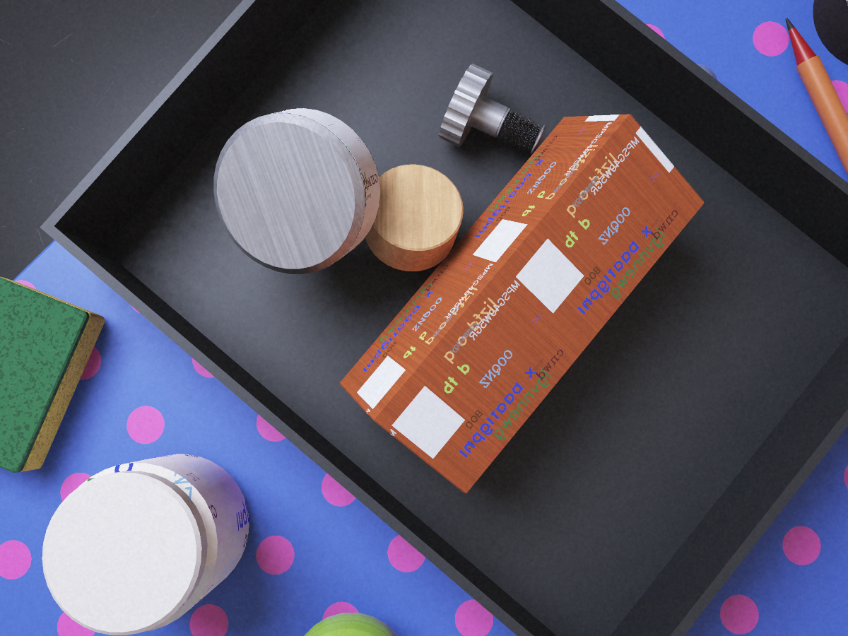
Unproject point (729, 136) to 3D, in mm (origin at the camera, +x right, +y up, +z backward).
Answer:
(179, 106, -499)

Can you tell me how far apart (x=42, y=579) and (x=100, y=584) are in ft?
0.425

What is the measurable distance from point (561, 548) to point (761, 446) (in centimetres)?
13.6

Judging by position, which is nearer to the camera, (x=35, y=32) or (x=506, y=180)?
(x=506, y=180)

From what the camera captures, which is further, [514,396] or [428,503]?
[428,503]

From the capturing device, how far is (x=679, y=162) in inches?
21.21

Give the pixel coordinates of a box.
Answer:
(523, 294)

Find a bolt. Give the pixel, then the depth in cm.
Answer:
(485, 114), 50.8 cm

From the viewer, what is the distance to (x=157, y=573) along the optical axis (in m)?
0.415

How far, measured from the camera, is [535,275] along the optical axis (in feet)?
1.462

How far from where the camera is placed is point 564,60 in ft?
1.790

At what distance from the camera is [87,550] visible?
41.6 cm

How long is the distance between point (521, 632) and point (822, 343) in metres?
0.259

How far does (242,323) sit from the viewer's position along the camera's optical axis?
1.736 feet

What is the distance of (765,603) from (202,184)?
1.414ft

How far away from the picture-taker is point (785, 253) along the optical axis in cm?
53.3

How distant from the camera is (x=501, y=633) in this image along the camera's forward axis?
20.20 inches

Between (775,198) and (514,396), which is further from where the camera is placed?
(775,198)

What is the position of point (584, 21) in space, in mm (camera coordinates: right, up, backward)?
(95, 176, -506)
